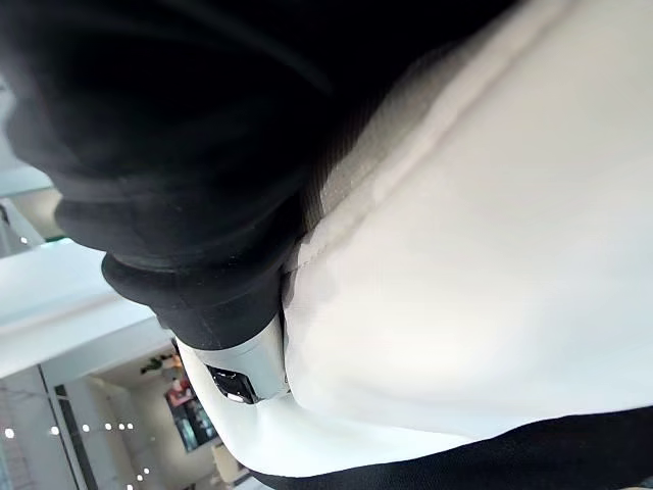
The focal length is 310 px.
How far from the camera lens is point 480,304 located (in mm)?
67

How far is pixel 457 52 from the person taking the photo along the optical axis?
0.052m

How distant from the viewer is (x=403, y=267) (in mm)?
68

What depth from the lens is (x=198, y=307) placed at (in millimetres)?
69

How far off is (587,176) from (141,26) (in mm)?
73

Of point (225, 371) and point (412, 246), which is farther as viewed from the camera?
point (225, 371)

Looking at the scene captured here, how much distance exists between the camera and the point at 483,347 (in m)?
0.071

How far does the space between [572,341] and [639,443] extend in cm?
7.3

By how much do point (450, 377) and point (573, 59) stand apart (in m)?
0.068

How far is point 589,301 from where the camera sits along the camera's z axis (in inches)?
2.45

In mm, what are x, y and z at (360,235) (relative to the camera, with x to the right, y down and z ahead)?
(9, -4, 66)

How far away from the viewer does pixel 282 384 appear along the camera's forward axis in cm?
10.2

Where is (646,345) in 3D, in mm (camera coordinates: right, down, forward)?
(69, 19, 63)

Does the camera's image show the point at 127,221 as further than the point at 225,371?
No

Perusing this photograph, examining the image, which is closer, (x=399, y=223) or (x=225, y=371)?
(x=399, y=223)

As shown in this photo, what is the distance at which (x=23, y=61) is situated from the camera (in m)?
0.039

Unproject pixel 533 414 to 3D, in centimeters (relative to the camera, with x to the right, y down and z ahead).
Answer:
(5.8, 4.3, 8.2)

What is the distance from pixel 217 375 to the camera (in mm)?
97

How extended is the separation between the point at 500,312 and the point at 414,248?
2.4 cm

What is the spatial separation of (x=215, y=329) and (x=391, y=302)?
0.044m

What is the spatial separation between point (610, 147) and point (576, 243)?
0.058 feet
